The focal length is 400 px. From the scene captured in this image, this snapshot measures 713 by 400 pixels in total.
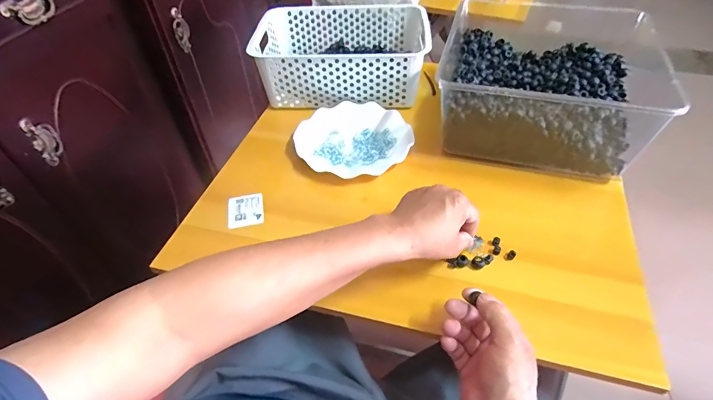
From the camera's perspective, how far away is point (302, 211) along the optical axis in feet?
1.92

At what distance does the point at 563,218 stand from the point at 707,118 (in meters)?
1.45

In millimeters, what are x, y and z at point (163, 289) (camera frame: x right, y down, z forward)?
(-149, 70, 311)

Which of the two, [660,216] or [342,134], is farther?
[660,216]

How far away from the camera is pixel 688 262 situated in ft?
3.56

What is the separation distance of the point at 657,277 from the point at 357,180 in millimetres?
956

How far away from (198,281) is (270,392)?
7.90 inches

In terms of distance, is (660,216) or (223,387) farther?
(660,216)

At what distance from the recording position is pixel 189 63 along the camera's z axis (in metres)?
0.91

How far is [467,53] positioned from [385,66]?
0.528ft

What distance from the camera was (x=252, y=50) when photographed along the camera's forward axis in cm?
68.1

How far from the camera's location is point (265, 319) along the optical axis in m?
0.35

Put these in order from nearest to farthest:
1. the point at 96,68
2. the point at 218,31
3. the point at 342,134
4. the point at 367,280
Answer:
the point at 367,280 → the point at 342,134 → the point at 96,68 → the point at 218,31

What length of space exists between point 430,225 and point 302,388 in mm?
238

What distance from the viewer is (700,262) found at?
107.8cm

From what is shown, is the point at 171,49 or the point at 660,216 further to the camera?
the point at 660,216

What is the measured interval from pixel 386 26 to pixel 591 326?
645mm

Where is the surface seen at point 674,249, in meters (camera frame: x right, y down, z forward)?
(0.892, 0.138, 1.126)

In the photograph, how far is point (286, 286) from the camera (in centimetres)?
35.3

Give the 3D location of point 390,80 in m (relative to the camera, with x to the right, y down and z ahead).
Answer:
(0.058, -0.205, 0.684)

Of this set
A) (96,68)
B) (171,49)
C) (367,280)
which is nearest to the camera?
(367,280)

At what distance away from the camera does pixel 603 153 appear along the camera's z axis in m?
0.56

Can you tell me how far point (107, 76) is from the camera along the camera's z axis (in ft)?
2.72
